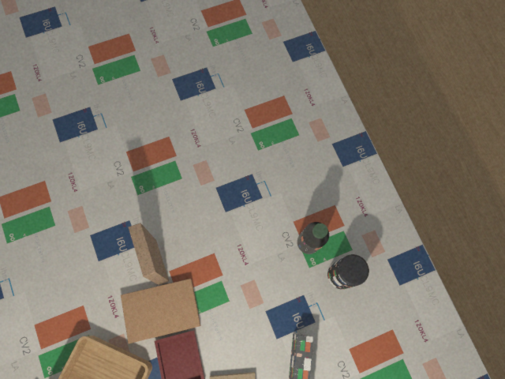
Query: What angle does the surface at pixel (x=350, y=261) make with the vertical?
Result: approximately 89°
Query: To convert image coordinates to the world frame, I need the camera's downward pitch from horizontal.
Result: approximately 74°
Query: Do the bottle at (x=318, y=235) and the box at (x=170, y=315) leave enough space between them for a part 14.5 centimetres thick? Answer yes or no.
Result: yes
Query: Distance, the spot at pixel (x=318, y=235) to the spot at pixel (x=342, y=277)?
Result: approximately 10.3 centimetres
